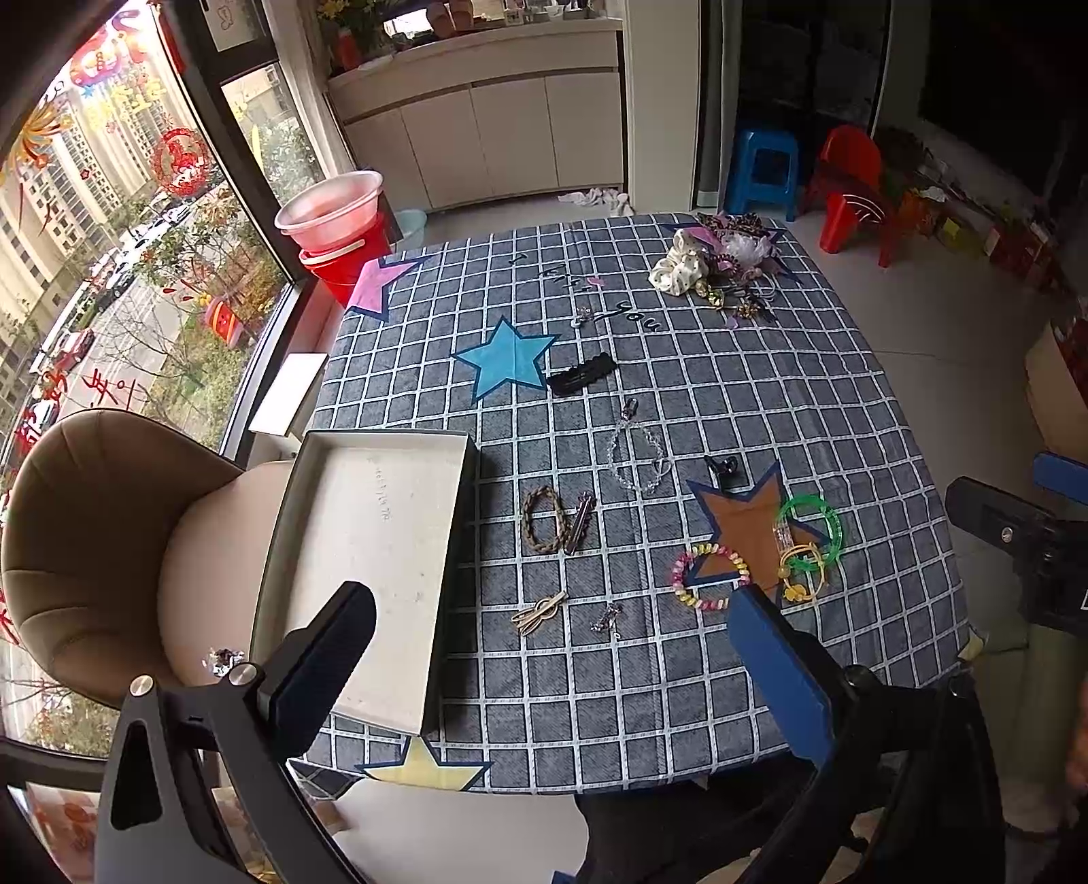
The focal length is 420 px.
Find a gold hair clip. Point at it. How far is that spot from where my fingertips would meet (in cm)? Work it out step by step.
Where the fingertips would meet: pixel (547, 574), depth ≈ 13.1 cm
Gold hair clip: pixel (540, 611), depth ≈ 35.8 cm
Ahead = object depth − fingertip depth = 35.8 − 13.1 = 22.7 cm
Right of the fingertips ≈ -0.7 cm
Down from the fingertips ≈ 9.5 cm
Total distance = √(ahead² + right² + down²) = √(22.7² + (-0.7)² + 9.5²) = 24.6 cm
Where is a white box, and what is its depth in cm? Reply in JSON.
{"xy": [367, 543], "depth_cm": 40.2}
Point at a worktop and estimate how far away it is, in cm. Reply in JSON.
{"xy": [747, 408], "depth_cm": 43.0}
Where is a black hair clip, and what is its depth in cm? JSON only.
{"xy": [582, 375], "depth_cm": 46.8}
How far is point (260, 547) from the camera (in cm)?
55.1
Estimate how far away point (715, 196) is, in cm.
145.6
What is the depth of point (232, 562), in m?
0.54
